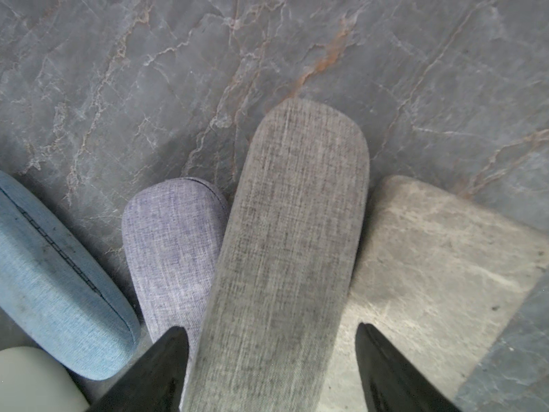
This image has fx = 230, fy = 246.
**Question:** The blue case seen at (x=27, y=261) left of the gripper? (yes/no)
**Answer:** yes

**Question:** Depth of the blue case from the viewer? Roughly is fine. Spell it out.
**Answer:** fourteen centimetres

